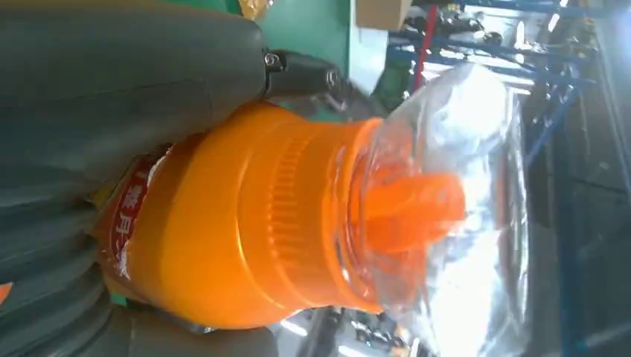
Q1. camera to point (x=404, y=86) distance pls
In feet, please.
A1. roughly 7.4 ft

Q2. Please estimate how far point (x=404, y=86) lies from point (x=401, y=90). In feet, please.
A2. roughly 0.1 ft

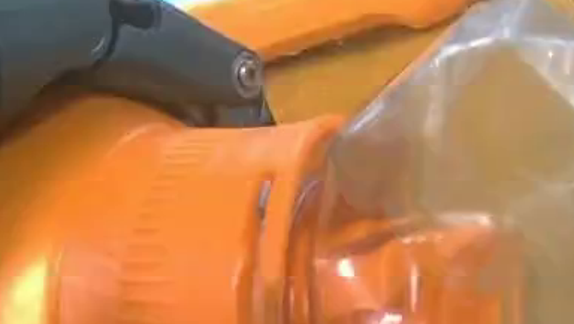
Q3. camera to point (x=366, y=90) distance pls
In feet, please.
A3. roughly 1.1 ft

Q4. Please estimate how far point (x=248, y=12) lies from point (x=435, y=12). In feet, please.
A4. roughly 0.3 ft

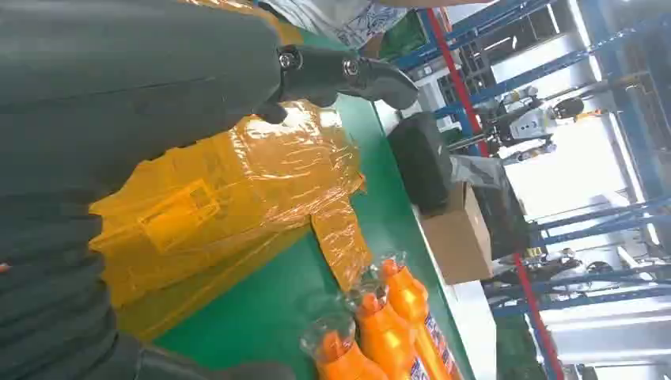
Q5. camera to point (x=225, y=177) distance pls
In feet, please.
A5. roughly 1.1 ft

Q6. Please estimate how far point (x=322, y=239) lies from point (x=148, y=305). In feet, please.
A6. roughly 0.8 ft

